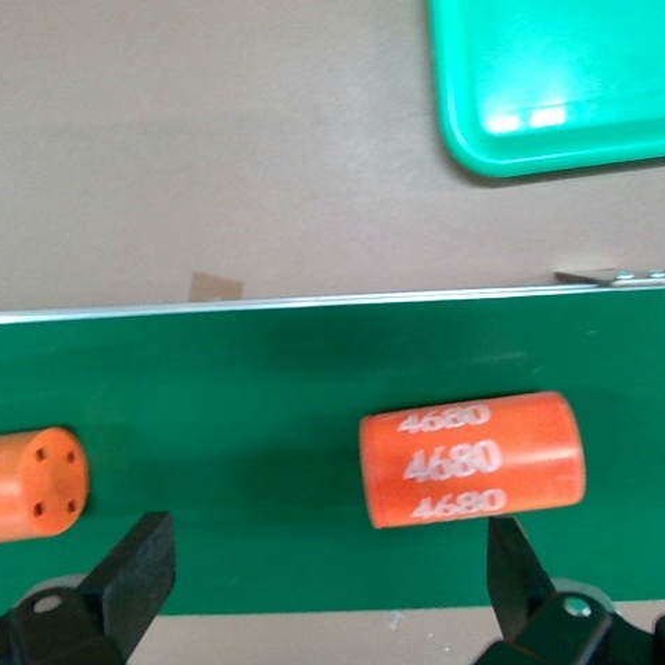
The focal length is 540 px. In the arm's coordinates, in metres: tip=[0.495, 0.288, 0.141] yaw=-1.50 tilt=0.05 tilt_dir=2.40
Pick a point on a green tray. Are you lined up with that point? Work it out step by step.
Green tray: at (567, 83)
Going straight down, the gripper lands at: (352, 443)
Gap right in the image ≈ 0.109 m
Gap up in the image ≈ 0.169 m
Image right, in the arm's axes = (cos(yaw), sin(yaw)) = (cos(-1.50), sin(-1.50)) = (0.071, -0.997)
Image up, in the arm's axes = (-sin(yaw), cos(yaw)) = (0.997, 0.071)
Move = gap right × image right + gap up × image up = 0.109 × (0.071, -0.997) + 0.169 × (0.997, 0.071) = (0.176, -0.097) m
New position = tip + move = (0.495, 0.288) + (0.176, -0.097) = (0.671, 0.191) m
Length of the move = √(0.176² + (-0.097)²) = 0.201 m
Lined up (within 0.02 m)? 0.201 ≥ 0.02, so no
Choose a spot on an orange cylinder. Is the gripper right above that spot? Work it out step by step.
Orange cylinder: at (484, 457)
Going straight down, the gripper lands at: (352, 443)
Gap right in the image ≈ 0.053 m
Gap up in the image ≈ 0.005 m (measured parallel to the ground, though from here the point appears below the landing spot)
Image right, in the arm's axes = (cos(yaw), sin(yaw)) = (cos(-1.50), sin(-1.50)) = (0.071, -0.997)
Image up, in the arm's axes = (-sin(yaw), cos(yaw)) = (0.997, 0.071)
Move = gap right × image right + gap up × image up = 0.053 × (0.071, -0.997) + 0.005 × (0.997, 0.071) = (0.009, -0.052) m
New position = tip + move = (0.495, 0.288) + (0.009, -0.052) = (0.504, 0.236) m
Length of the move = √(0.009² + (-0.052)²) = 0.053 m
Lined up (within 0.02 m)? 0.053 ≥ 0.02, so no
